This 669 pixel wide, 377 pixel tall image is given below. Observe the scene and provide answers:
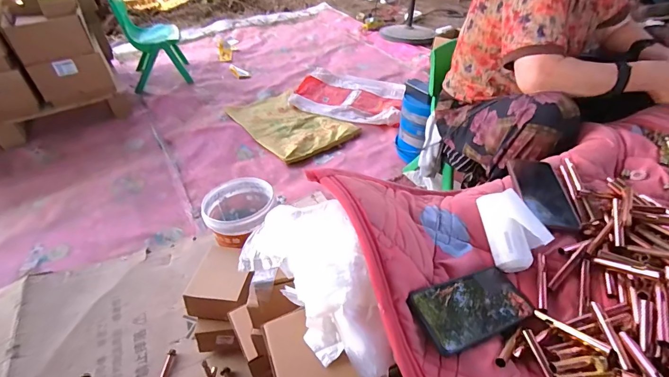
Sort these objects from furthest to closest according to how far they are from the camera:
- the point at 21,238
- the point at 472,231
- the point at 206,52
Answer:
the point at 206,52 → the point at 21,238 → the point at 472,231

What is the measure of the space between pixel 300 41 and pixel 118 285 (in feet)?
6.920

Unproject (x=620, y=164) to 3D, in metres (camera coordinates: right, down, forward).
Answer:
(0.525, -0.045, 0.663)

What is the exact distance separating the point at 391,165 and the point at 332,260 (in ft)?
3.716

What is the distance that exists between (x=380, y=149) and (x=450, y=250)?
3.701 ft

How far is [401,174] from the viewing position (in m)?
1.421

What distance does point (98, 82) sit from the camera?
63.41 inches

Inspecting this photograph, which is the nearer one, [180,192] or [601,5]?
[601,5]

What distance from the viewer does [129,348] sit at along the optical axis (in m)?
0.876

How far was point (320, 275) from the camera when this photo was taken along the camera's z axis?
411mm

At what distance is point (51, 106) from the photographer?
1519mm

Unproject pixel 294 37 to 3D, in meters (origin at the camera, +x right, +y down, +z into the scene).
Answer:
(-0.297, -1.107, 2.656)

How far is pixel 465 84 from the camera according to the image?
3.252ft

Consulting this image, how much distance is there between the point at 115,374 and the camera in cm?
83.3

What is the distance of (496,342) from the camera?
1.327 feet

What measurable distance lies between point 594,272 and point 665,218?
142 millimetres

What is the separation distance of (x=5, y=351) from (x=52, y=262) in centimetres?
27.1

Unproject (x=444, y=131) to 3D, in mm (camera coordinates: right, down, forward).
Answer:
(335, -173, 1098)

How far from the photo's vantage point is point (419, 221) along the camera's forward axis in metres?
0.524

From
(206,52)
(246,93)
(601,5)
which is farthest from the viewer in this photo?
(206,52)

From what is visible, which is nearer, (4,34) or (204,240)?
(204,240)

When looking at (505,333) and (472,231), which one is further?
(472,231)

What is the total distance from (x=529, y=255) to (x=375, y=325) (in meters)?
0.236
